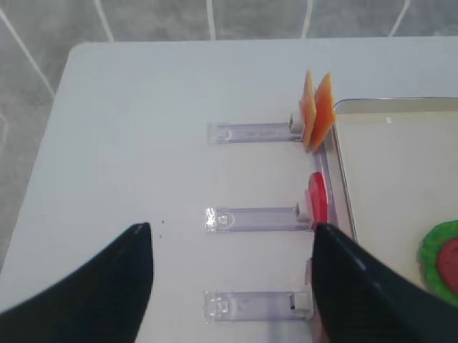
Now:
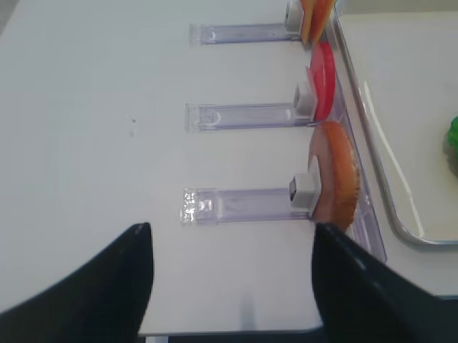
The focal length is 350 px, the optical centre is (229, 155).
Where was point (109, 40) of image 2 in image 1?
[139, 137]
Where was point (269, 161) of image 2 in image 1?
[274, 264]
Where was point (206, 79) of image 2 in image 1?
[222, 181]
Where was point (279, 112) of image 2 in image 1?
[282, 217]
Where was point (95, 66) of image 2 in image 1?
[129, 165]
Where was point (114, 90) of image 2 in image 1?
[146, 190]
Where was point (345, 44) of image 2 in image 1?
[339, 153]
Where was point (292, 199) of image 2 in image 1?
[292, 309]
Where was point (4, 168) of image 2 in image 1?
[61, 266]
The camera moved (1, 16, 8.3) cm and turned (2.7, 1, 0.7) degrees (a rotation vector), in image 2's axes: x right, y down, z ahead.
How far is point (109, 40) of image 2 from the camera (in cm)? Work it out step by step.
Same point in image 1: (139, 137)
Lens distortion: small
Corrected for the turn = (139, 137) rotated by (-2.7, -1, -0.7) degrees = (132, 155)
Disparity in y = 155 - 40 = 115 px
Pixels from centre = 155 - 155 = 0 px
Depth = (focal length · move down - pixels from centre · move ahead) / disparity = (350 · 16 - 0 · 8.3) / 115 = (5600 - 0) / 115 = 5600 / 115 = 48.7 cm
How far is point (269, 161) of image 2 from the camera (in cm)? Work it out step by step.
Same point in image 1: (274, 264)
Lens distortion: small
Corrected for the turn = (274, 264) rotated by (-2.7, -1, -0.7) degrees = (270, 282)
Disparity in y = 282 - 161 = 121 px
Pixels from centre = 282 - 155 = 127 px
Depth = (focal length · move down - pixels from centre · move ahead) / disparity = (350 · 16 - 127 · 8.3) / 121 = (5600 - 1054.1) / 121 = 4545.9 / 121 = 37.6 cm
